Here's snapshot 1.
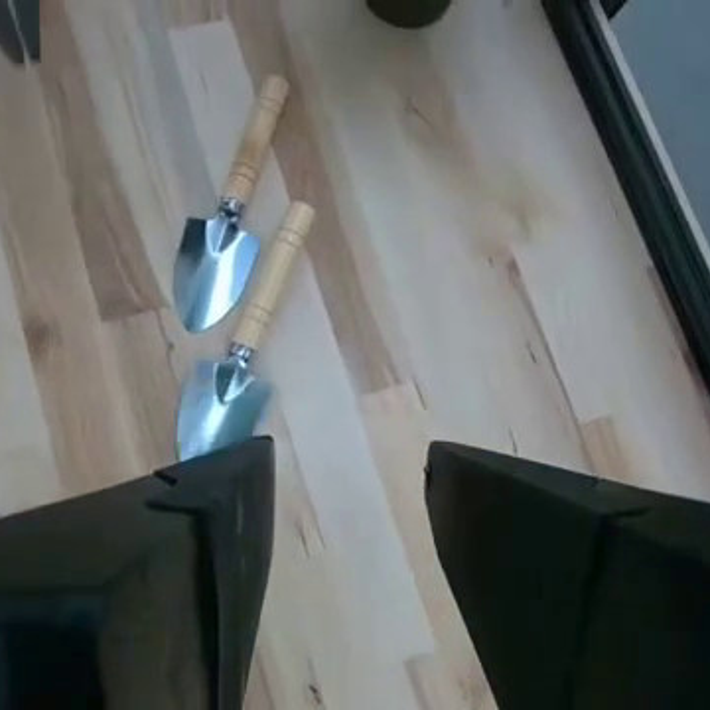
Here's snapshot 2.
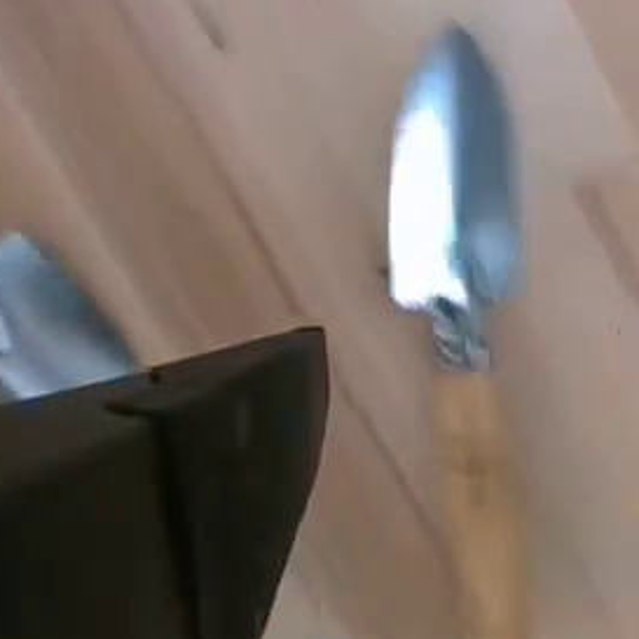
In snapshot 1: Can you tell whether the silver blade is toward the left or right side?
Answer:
left
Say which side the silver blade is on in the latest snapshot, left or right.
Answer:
right
